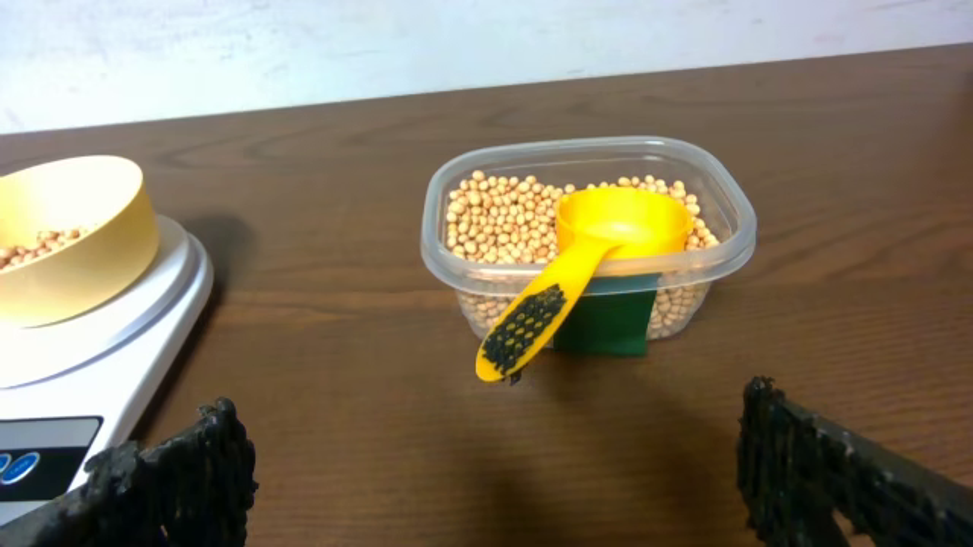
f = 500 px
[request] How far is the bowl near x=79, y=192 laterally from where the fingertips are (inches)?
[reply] Looks like 10.1 inches left.
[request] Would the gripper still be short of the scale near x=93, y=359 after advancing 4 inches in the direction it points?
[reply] yes
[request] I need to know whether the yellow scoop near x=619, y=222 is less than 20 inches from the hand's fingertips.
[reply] yes
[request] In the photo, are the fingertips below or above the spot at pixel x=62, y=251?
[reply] In the photo, the fingertips are below the spot at pixel x=62, y=251.
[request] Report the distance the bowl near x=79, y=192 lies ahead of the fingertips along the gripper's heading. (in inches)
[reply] Looks like 9.1 inches.
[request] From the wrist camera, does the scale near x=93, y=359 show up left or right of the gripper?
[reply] Easy: left.
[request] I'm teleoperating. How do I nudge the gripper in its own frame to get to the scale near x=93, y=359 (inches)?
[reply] Shift 8.1 inches left, 3.1 inches down and 5.6 inches forward.
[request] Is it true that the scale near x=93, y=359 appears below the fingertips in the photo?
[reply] No.
